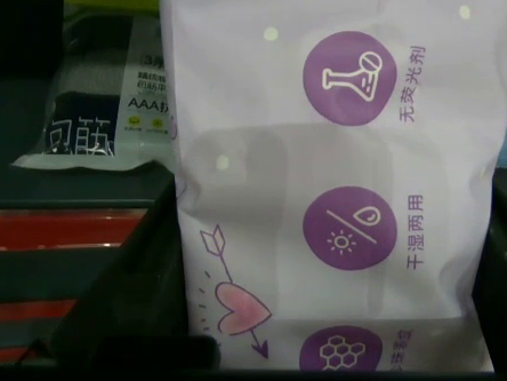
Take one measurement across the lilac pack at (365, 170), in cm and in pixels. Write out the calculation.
Actual size: about 7.2 cm
Edges: (178, 170), (492, 170)
Size in the image = 492 - 178 = 314 px
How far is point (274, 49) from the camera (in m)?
0.080
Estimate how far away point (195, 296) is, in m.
0.090
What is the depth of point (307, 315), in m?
0.089
